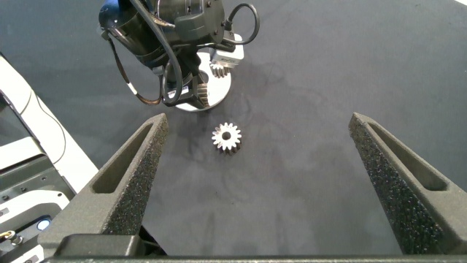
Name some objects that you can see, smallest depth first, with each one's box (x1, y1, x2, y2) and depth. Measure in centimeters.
- silver metal gear: [197, 83, 209, 107]; 37.5 cm
- silver metal gear: [212, 123, 242, 153]; 42.9 cm
- white round plate: [176, 52, 231, 112]; 46.5 cm

